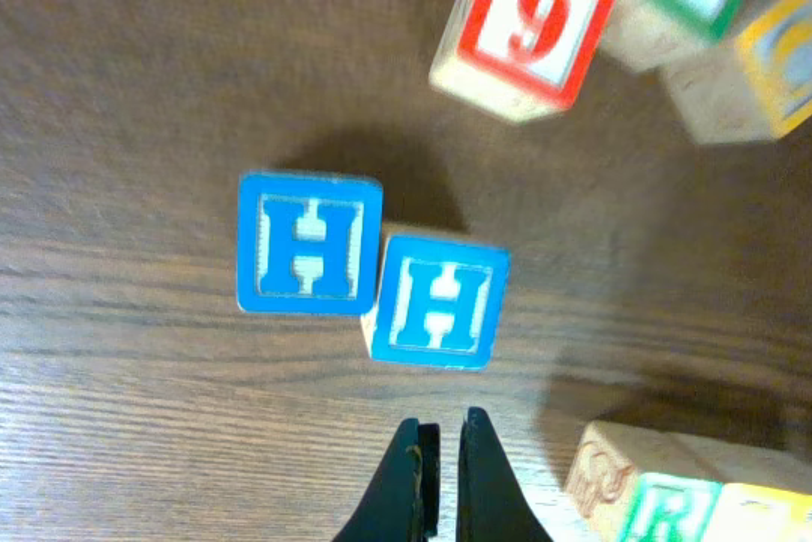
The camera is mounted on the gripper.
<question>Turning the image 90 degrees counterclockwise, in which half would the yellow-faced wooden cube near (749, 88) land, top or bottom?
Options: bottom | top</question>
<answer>top</answer>
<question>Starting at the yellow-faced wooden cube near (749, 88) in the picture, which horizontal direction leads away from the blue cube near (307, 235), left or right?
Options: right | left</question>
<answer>right</answer>
